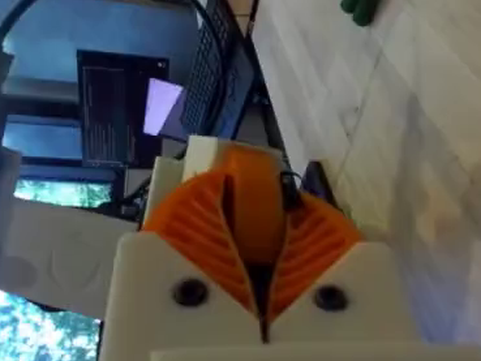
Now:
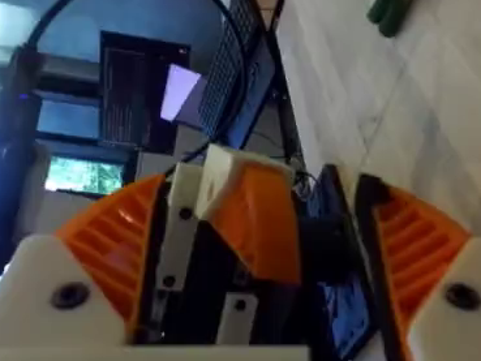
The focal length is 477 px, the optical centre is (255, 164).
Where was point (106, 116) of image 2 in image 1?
[88, 135]
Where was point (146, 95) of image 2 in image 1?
[127, 111]
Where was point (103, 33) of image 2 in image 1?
[80, 52]
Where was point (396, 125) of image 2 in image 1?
[379, 114]
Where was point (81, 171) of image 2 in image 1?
[70, 194]
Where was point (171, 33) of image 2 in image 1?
[148, 48]
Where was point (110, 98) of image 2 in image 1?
[90, 116]
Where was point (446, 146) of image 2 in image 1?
[431, 129]
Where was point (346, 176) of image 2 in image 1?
[331, 171]
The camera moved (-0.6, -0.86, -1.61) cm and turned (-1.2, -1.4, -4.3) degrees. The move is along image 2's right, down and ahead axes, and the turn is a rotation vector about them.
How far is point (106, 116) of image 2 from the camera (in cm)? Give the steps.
Same point in image 1: (88, 135)
Lens distortion: small
Without the rotation = (88, 135) rotated by (1.2, 1.4, 4.3) degrees = (104, 113)
Shift in y = 113 - 116 = -3 px, too small to triangulate
Depth ≈ 217.6 cm
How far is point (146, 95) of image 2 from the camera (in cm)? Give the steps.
Same point in image 1: (127, 111)
Lens distortion: small
Without the rotation = (127, 111) rotated by (1.2, 1.4, 4.3) degrees = (144, 92)
Shift in y = 92 - 95 = -3 px, too small to triangulate
Depth ≈ 211.4 cm
